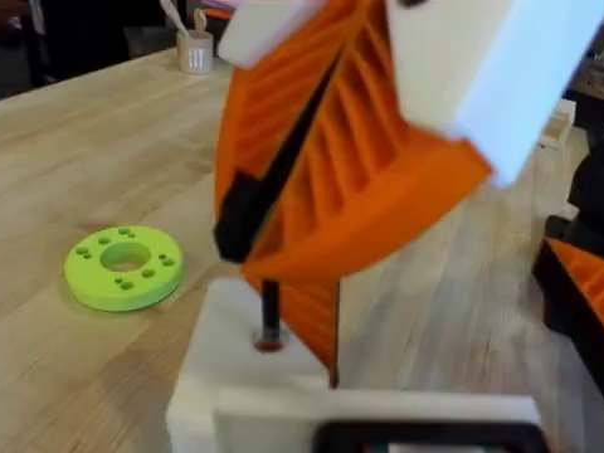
Operator: I'd like to know which is nearer the camera: the spot at pixel 498,108 or the spot at pixel 485,321.
Robot: spot at pixel 498,108
Operator: Is the spot at pixel 475,141 or is the spot at pixel 53,277 the farther one from the camera?
Robot: spot at pixel 53,277
Operator: Checking: how far is the spot at pixel 97,403 from the spot at pixel 485,321? Answer in cm.
Robot: 31.0
Operator: Depth reading at the spot at pixel 97,403? Answer in cm.
Robot: 29.9
Operator: Of the spot at pixel 595,204 and the spot at pixel 545,203, which one is farther from the camera?
Robot: spot at pixel 545,203
Operator: Estimate the true distance between the spot at pixel 53,277 and the spot at pixel 595,204. Answer in cm.
Robot: 46.9
